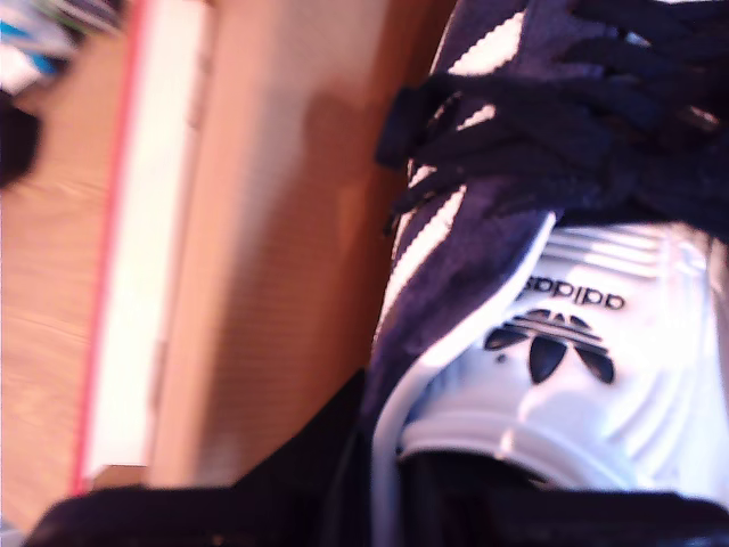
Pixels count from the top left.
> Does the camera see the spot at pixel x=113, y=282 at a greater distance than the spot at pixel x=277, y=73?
Yes
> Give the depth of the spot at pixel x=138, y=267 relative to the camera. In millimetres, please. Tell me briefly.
330 millimetres from the camera.
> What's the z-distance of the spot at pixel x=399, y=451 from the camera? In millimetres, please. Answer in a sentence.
It's roughly 84 millimetres from the lens.
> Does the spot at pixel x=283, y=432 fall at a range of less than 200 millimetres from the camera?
Yes
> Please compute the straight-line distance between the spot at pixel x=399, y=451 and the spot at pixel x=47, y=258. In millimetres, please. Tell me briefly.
Approximately 464 millimetres.
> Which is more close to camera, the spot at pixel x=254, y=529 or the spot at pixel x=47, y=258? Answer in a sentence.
The spot at pixel x=254, y=529 is closest.
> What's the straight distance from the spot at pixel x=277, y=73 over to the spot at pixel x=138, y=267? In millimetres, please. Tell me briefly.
Around 225 millimetres, point to point.
